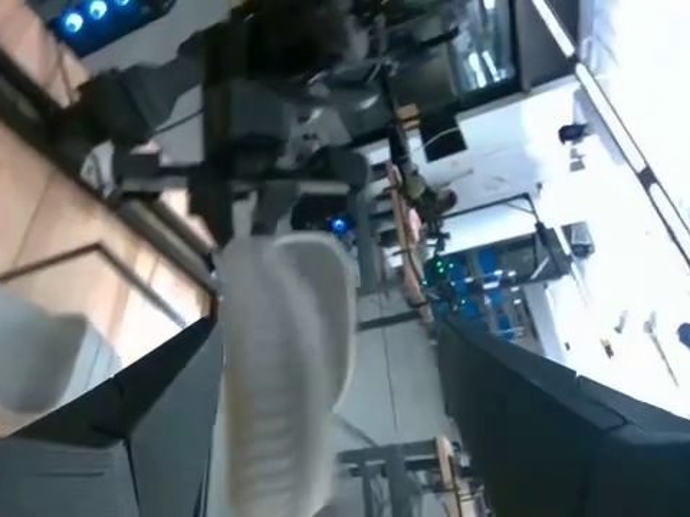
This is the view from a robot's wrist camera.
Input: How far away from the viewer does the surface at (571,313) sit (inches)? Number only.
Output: 187.6
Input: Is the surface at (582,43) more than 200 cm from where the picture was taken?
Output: yes
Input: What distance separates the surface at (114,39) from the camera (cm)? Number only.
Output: 153.8
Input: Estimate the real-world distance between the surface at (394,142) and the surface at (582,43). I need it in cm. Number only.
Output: 175.8
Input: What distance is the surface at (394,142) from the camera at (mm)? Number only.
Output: 4619
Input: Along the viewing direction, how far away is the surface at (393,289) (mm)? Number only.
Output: 4020
